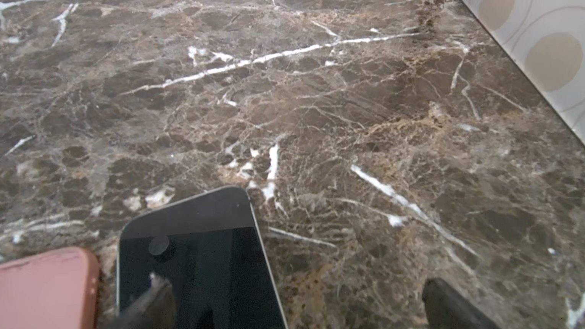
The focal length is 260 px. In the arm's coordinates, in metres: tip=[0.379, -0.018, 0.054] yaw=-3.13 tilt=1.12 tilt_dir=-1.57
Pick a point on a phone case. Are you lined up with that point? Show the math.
Phone case: at (13, 313)
Going straight down, the gripper lands at: (297, 311)
Error right in the image: about -0.134 m
Error up in the image: about -0.003 m
Image right, in the arm's axes = (cos(yaw), sin(yaw)) = (cos(-3.13), sin(-3.13)) = (-1.000, -0.012)
Image up, in the arm's axes = (-sin(yaw), cos(yaw)) = (0.012, -1.000)
Move = error right * image right + error up * image up = -0.134 * (-1.000, -0.012) + (-0.003) * (0.012, -1.000) = (0.134, 0.005) m
Goal = tip + move = (0.379, -0.018) + (0.134, 0.005) = (0.513, -0.013) m
Length of the move = sqrt(0.134^2 + 0.005^2) = 0.134 m
Lined up (within 0.02 m)? 0.134 >= 0.02, so no
